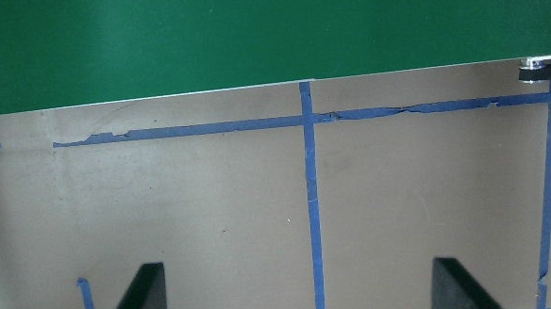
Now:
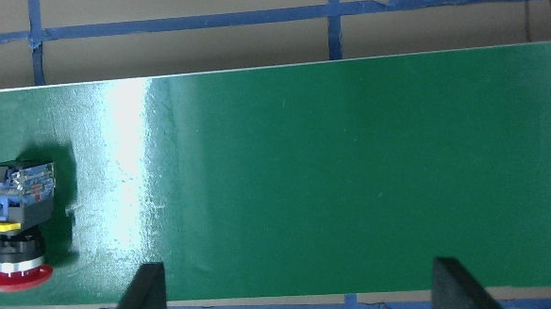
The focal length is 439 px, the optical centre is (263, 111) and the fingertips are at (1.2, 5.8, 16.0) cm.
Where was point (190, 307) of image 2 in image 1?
[172, 128]
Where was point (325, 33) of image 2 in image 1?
out of view
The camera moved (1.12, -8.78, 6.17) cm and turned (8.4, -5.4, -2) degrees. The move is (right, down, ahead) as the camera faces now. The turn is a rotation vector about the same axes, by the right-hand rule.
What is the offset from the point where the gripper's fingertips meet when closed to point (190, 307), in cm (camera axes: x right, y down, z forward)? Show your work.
Same point in image 1: (172, 128)
Lens distortion: small
Corrected for the turn = (172, 128) rotated by (-8.4, 5.4, 2) degrees = (212, 190)
Shift in y = 190 - 307 = -117 px
Pixels from centre = 190 - 111 = 79 px
Depth = (focal length * move down - pixels from centre * move ahead) / shift = (439 * (-8.78) - 79 * 6.17) / (-117) = (-3854.42 - 487.43) / (-117) = -4341.85 / (-117) = 37.1 cm
Right of the camera = (x - centre x) * depth / focal length = (190 - 263) * 37.1 / 439 = -6.2 cm
Down from the camera = (y - centre y) * depth / focal length = (307 - 111) * 37.1 / 439 = 16.6 cm
Offset = (right, down, depth) - fingertips = (-6.2, 16.6, 37.1) - (1.2, 5.8, 16.0) = (-7.4, 10.8, 21.1) cm
Between the fingers? no
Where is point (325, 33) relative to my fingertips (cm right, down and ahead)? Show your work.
Same point in image 1: out of view, so can't triangulate
Estimated depth: about 33.9 cm
Right of the camera = (x - centre x) * depth / focal length = (325 - 263) * 33.9 / 439 = 4.8 cm
Down from the camera = (y - centre y) * depth / focal length = (33 - 111) * 33.9 / 439 = -6.0 cm
Offset = (right, down, depth) - fingertips = (4.8, -6.0, 33.9) - (1.2, 5.8, 16.0) = (3.6, -11.8, 17.9) cm
Between the fingers? no
